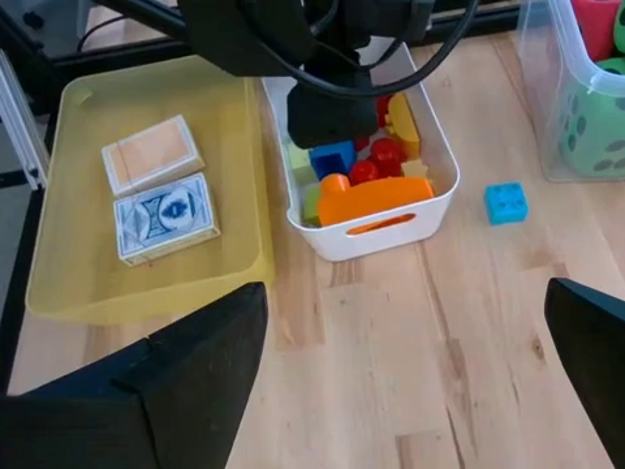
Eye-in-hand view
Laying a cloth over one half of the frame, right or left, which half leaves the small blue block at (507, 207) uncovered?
left

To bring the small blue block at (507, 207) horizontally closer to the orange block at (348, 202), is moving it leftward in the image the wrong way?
no

